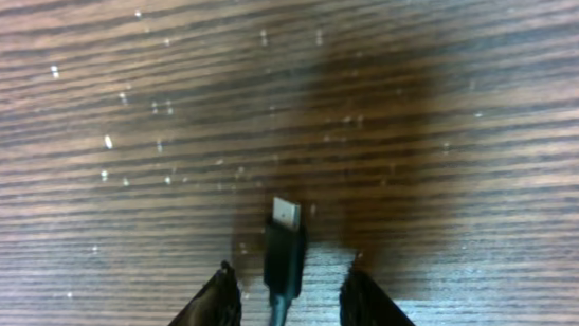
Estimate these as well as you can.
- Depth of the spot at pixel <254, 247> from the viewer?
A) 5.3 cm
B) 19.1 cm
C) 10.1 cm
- C) 10.1 cm
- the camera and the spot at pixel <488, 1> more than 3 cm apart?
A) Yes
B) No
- A) Yes
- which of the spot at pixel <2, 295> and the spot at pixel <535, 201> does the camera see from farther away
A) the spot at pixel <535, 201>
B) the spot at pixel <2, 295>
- B) the spot at pixel <2, 295>
